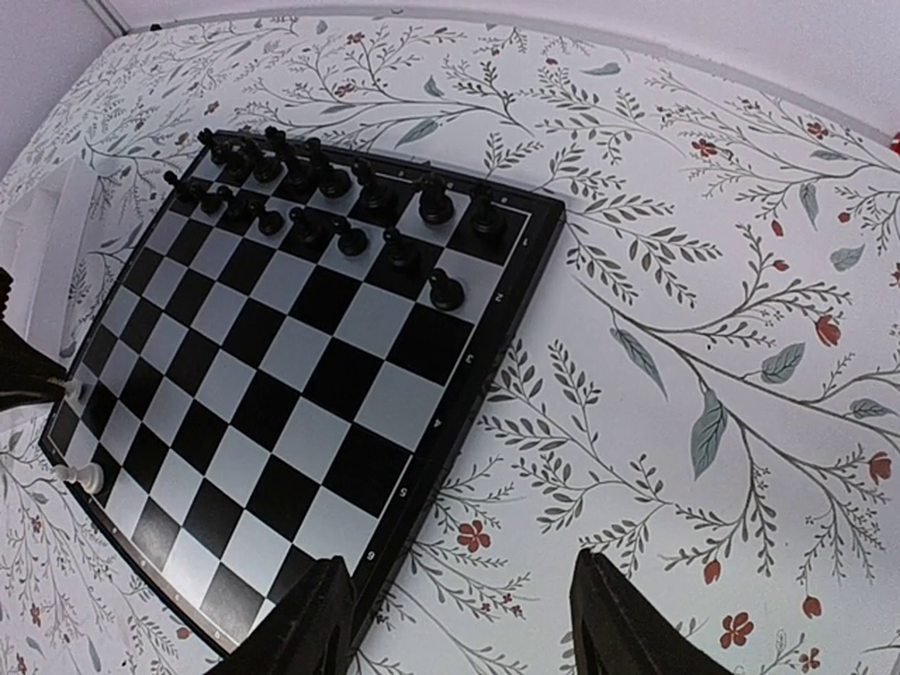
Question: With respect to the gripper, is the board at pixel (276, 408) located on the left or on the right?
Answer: left

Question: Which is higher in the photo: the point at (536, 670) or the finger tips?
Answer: The finger tips.

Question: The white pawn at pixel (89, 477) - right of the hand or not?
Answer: No.

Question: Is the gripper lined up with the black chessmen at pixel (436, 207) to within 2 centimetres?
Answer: No.

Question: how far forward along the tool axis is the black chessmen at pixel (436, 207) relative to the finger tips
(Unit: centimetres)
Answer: 17.5

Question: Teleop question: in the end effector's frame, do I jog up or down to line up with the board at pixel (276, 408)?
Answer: down

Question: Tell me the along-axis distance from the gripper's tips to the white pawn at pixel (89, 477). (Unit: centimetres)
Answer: 10.4

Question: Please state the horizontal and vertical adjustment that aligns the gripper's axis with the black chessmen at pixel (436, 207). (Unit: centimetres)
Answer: left 0.8, up 4.5

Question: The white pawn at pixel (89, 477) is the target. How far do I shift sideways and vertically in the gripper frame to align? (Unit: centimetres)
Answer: left 21.9, down 8.6

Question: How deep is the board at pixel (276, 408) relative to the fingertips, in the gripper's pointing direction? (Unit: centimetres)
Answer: 12.4

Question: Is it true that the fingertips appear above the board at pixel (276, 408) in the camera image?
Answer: No.

